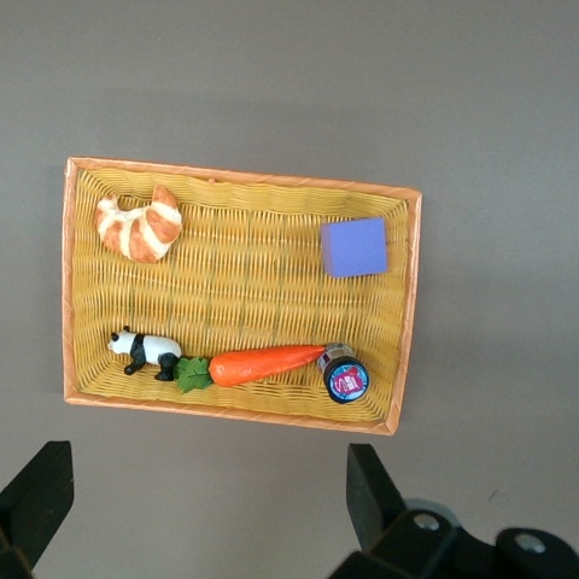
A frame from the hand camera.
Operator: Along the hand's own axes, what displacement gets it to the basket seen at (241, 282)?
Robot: 1.3 centimeters to the right, then 4.0 centimeters up, then 42.6 centimeters forward
